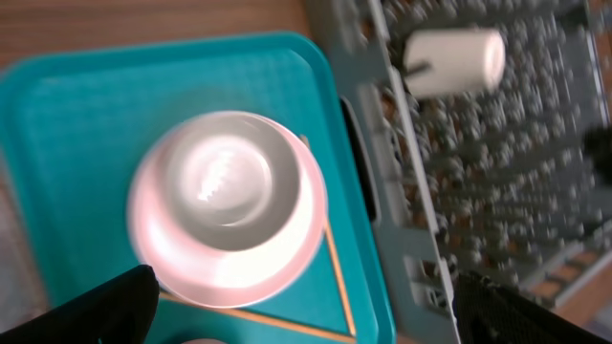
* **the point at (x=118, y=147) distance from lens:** 0.277 m
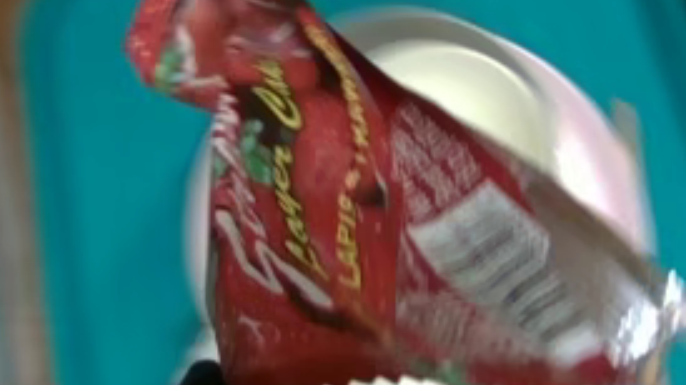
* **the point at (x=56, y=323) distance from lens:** 0.343 m
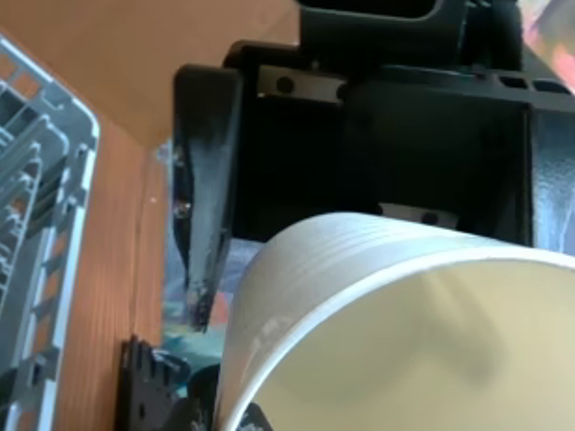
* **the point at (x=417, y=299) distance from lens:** 0.141 m
